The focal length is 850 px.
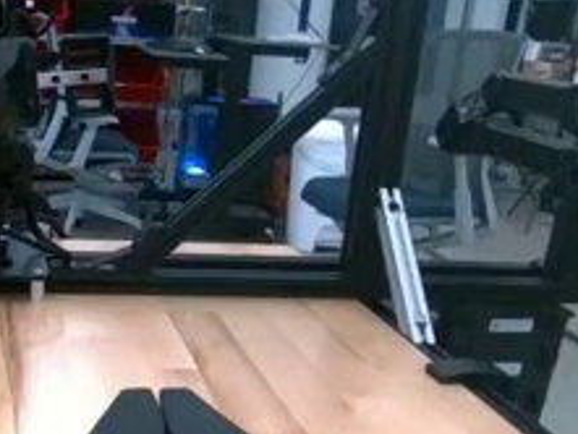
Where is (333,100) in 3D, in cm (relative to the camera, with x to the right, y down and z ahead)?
(3.4, -10.2, 79.5)

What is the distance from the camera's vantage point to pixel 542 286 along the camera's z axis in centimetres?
91.3

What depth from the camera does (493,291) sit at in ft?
2.920

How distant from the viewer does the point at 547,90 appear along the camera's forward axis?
1000 millimetres

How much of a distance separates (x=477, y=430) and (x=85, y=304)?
1.077ft

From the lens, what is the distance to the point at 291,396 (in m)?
0.601

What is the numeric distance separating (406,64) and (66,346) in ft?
1.290

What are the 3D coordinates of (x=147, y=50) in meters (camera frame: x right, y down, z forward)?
(-0.678, -0.785, 4.039)

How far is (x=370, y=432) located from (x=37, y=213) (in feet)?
1.341

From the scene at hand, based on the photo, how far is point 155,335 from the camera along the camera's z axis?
673 mm

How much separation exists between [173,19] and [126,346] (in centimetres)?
407.1

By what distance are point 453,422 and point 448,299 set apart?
10.99 inches

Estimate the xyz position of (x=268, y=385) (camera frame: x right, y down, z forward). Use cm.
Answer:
(-1.7, 12.1, 61.4)

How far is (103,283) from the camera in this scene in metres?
0.761

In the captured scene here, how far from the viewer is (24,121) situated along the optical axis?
1.862ft

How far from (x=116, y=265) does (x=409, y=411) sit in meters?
0.300

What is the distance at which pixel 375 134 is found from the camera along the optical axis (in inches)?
32.09

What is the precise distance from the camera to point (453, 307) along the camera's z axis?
0.874 metres
